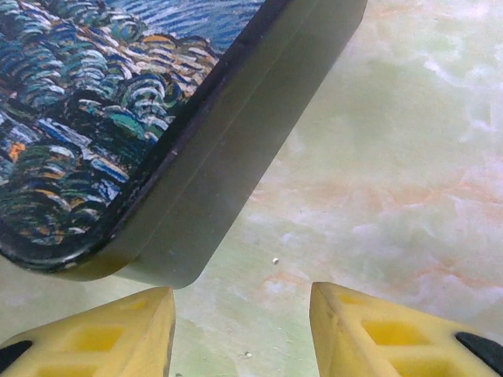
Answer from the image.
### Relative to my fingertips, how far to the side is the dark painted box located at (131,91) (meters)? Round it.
Should be 0.02 m left.

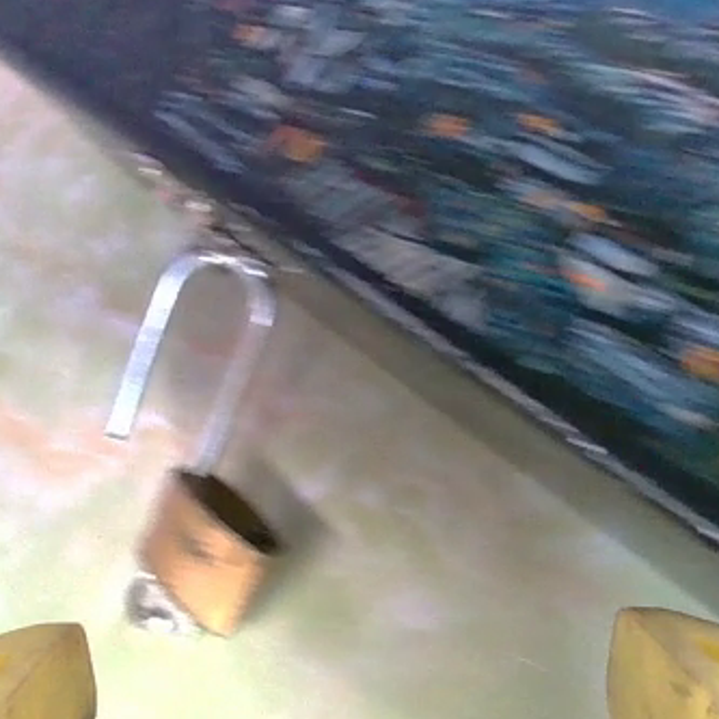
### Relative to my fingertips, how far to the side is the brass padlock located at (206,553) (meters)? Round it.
Should be 0.03 m left.

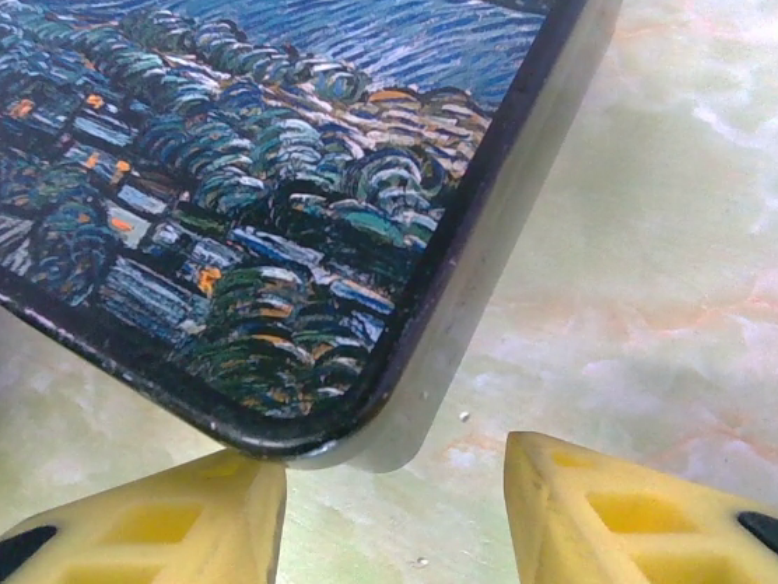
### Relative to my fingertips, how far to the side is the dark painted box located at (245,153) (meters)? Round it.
Should be 0.02 m left.

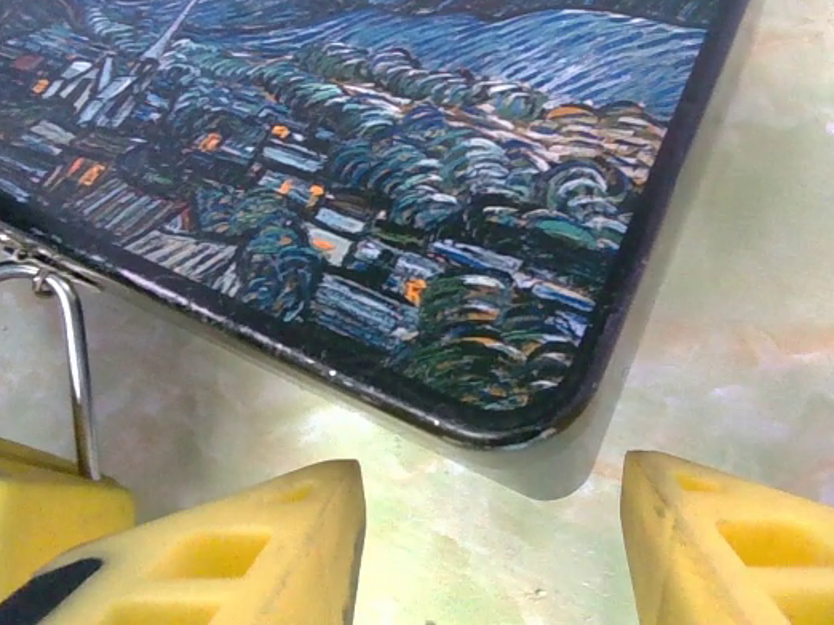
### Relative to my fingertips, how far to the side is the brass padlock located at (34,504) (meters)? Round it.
Should be 0.08 m left.

